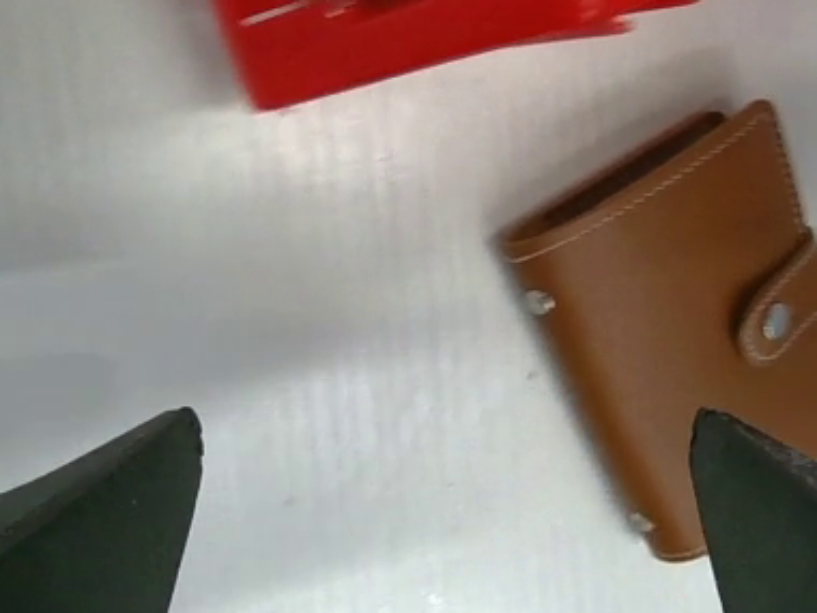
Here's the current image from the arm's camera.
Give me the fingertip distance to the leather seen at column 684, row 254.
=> It's 3.5 inches.
